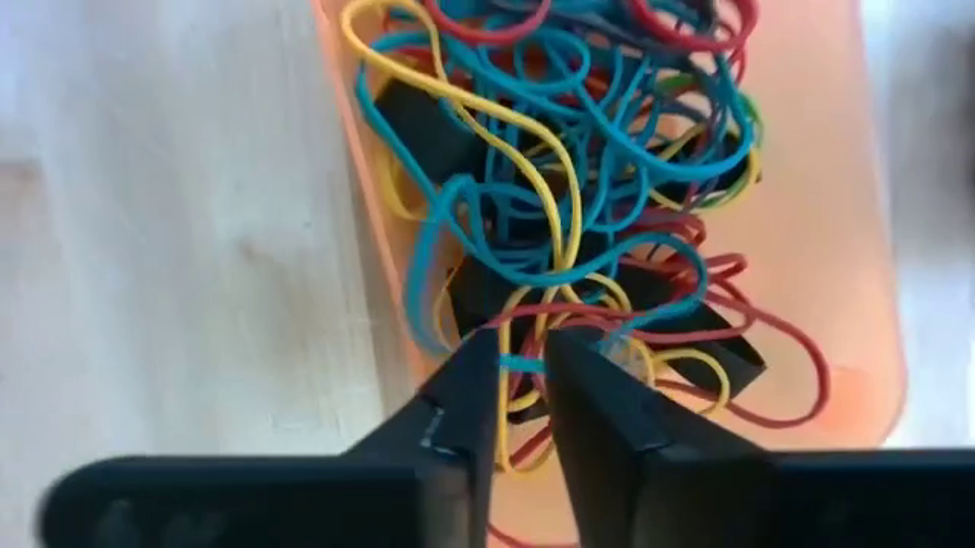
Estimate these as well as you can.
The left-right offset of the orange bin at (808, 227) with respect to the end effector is 11.9 centimeters right.
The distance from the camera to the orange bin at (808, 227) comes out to 19.9 centimeters.
